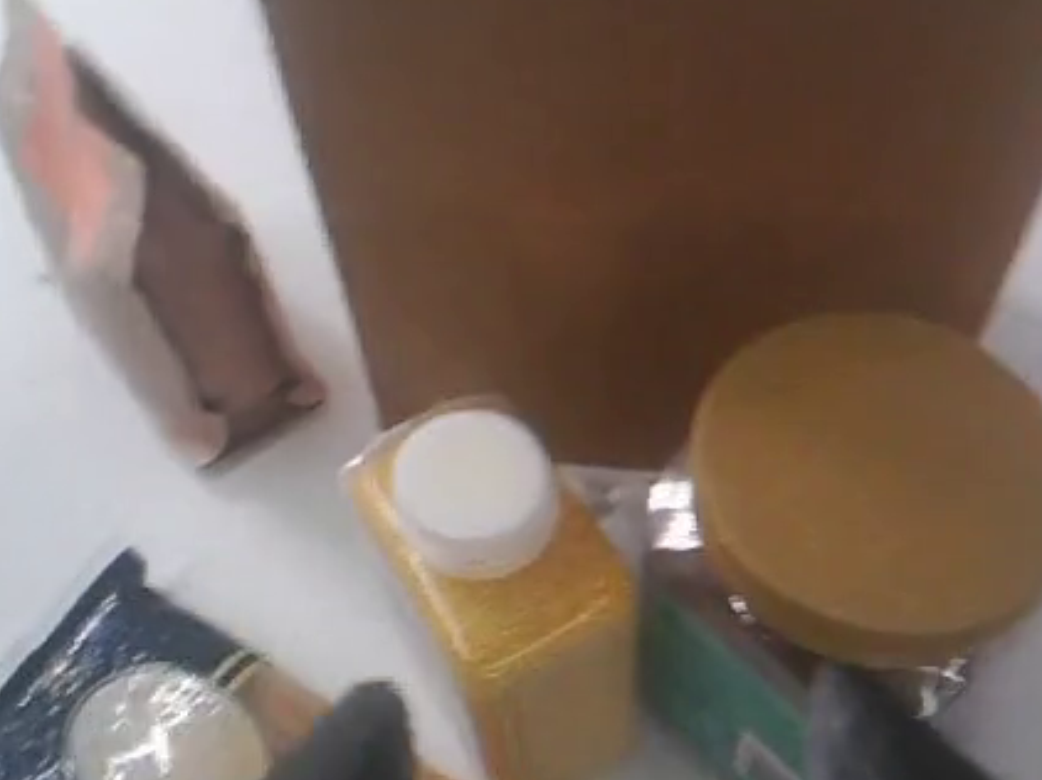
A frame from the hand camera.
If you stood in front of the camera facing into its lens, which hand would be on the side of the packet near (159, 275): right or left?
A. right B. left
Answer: A
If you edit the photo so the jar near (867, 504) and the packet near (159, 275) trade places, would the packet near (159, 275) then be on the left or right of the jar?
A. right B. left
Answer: A
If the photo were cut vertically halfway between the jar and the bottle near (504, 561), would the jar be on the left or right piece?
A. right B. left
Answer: A
